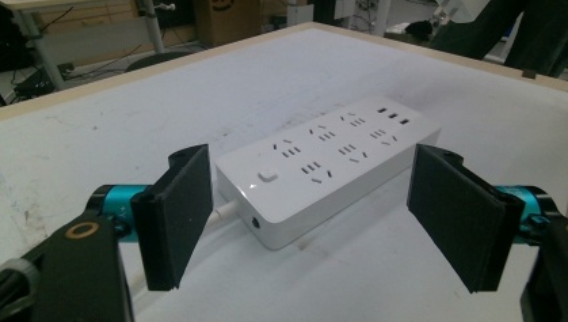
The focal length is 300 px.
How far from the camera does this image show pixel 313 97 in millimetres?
400

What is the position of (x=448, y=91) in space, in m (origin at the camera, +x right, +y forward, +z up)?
(0.240, 0.427, 0.101)

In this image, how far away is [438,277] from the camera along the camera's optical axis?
19.6 cm

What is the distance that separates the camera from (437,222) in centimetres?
9.2

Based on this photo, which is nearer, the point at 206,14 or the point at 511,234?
the point at 511,234

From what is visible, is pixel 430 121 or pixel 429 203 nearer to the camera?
pixel 429 203

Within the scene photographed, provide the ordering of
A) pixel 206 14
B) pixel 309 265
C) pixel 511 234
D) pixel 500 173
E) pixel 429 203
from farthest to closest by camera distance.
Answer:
pixel 206 14
pixel 500 173
pixel 309 265
pixel 429 203
pixel 511 234

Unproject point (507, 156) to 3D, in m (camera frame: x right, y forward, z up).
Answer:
(0.235, 0.305, 0.004)

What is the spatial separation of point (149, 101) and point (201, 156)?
0.332 meters

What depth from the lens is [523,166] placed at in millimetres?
293

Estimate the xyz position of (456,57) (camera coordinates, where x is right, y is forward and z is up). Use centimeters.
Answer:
(32.2, 54.5, 19.3)

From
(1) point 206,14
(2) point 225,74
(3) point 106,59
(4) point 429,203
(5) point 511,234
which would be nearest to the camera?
(5) point 511,234

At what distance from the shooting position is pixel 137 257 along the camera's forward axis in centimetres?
20.4

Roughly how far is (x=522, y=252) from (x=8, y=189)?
0.417 metres

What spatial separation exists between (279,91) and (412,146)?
0.208 m

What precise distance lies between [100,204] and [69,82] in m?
2.439

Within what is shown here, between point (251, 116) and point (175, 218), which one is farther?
point (251, 116)

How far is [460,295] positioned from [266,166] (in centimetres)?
15.9

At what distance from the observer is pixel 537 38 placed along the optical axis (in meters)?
0.839

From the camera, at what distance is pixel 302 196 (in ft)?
0.698

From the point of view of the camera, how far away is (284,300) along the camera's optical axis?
18.2 cm

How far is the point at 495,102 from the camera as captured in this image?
0.404m

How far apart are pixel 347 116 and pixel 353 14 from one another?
2.947 metres
